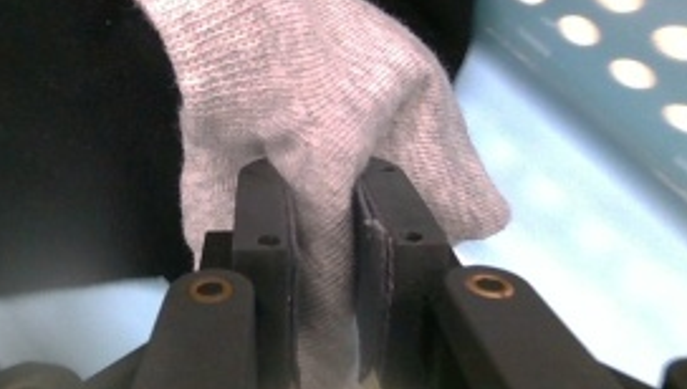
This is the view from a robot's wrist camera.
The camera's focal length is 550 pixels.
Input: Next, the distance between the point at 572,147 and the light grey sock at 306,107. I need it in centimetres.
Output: 8.3
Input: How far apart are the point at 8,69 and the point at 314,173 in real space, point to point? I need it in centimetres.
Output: 9.3
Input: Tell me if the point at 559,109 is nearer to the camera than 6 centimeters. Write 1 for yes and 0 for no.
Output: 0
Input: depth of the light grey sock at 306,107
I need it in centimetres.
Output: 9.6
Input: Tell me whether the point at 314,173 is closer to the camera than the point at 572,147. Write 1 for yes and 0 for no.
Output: 1
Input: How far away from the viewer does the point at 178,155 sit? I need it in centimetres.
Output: 13.3
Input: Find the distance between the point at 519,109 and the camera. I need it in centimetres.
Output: 14.9
